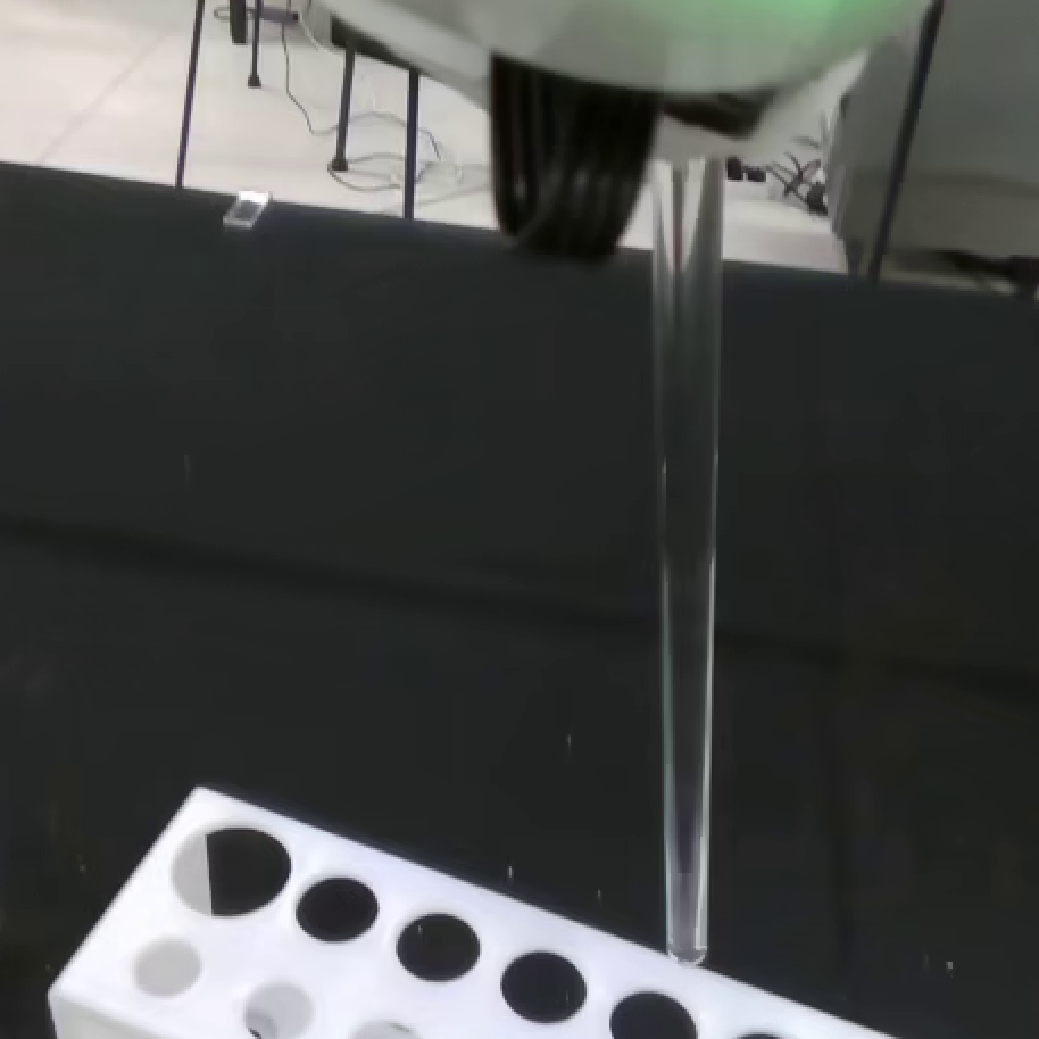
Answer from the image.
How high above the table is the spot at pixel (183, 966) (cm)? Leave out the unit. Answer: 8.3
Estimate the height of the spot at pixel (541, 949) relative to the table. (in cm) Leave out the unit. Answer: 8.9
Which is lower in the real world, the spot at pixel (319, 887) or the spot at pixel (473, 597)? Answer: spot at pixel (473, 597)
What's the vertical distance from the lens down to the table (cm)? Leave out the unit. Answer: 39.6
